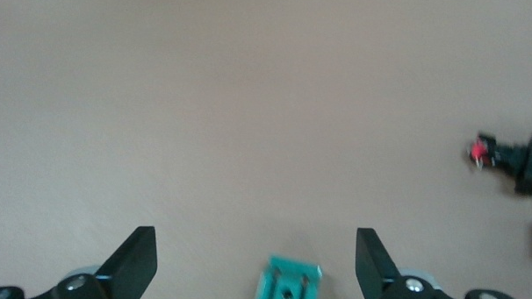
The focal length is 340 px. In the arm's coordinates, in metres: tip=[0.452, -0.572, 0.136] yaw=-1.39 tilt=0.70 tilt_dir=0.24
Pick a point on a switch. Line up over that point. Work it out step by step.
Switch: pixel (287, 298)
Where the gripper would land: (272, 283)
Offset right in the image ≈ 0.010 m
Offset up in the image ≈ -0.011 m
Image right, in the arm's axes = (cos(yaw), sin(yaw)) = (cos(-1.39), sin(-1.39)) = (0.180, -0.984)
Image up, in the arm's axes = (-sin(yaw), cos(yaw)) = (0.984, 0.180)
Move = offset right · image right + offset up · image up = 0.010 · (0.180, -0.984) + (-0.011) · (0.984, 0.180) = (-0.009, -0.012) m
New position = tip + move = (0.452, -0.572) + (-0.009, -0.012) = (0.443, -0.584) m
Length of the move = √((-0.009)² + (-0.012)²) = 0.015 m
Lined up before the move (within 0.02 m)? 0.015 < 0.02, so yes
